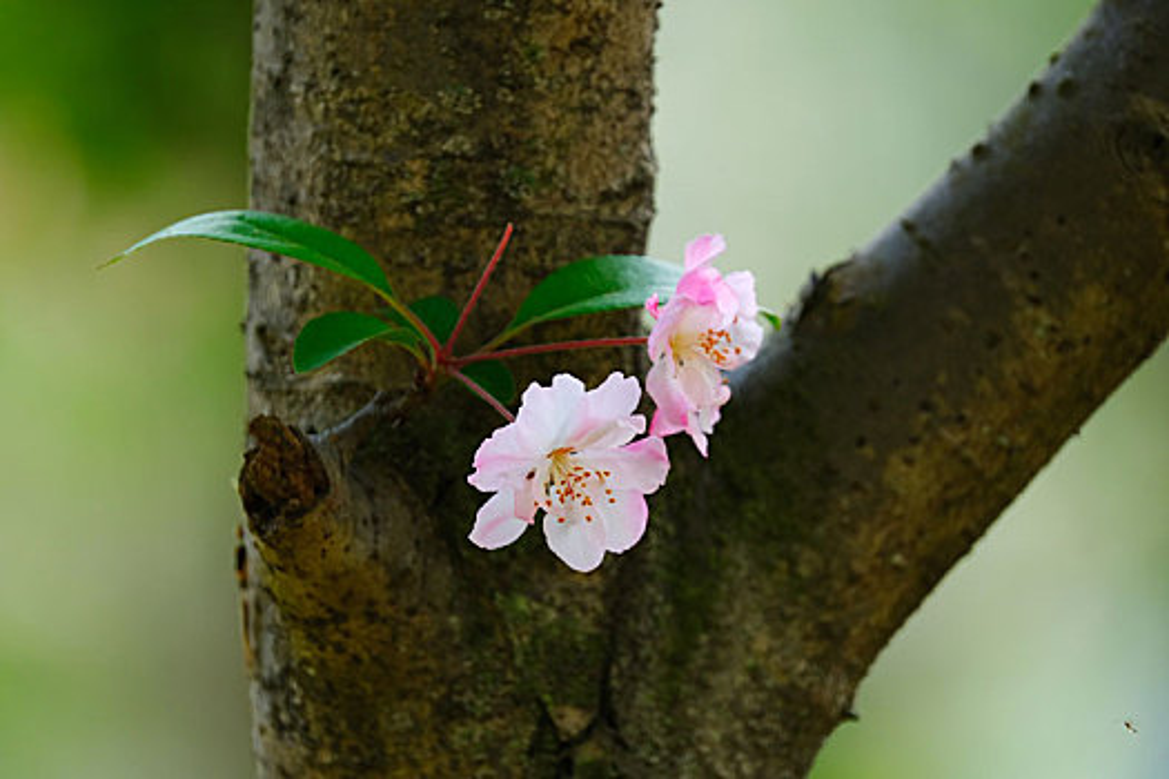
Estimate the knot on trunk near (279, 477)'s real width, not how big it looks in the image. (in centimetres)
1.7
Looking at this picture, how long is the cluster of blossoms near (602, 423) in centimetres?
6.8
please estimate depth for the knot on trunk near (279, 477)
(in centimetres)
38.0
